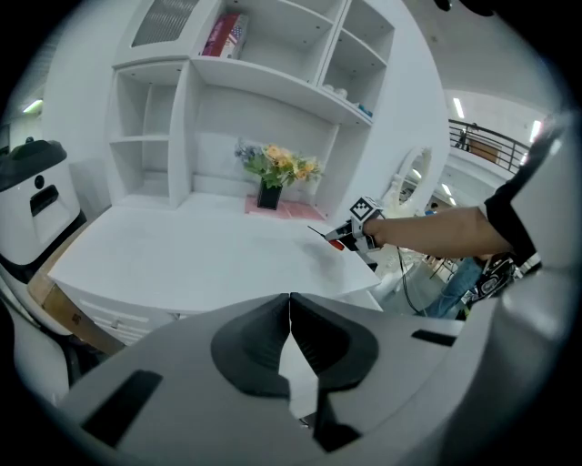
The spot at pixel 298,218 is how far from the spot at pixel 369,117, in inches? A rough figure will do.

roughly 22 in

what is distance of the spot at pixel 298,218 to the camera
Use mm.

roughly 648 mm

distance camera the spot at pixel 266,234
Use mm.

roughly 477 mm

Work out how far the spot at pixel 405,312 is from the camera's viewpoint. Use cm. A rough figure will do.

roughly 126 cm

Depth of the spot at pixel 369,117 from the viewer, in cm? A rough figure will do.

roughly 43 cm

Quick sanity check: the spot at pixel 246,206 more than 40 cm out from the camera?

yes

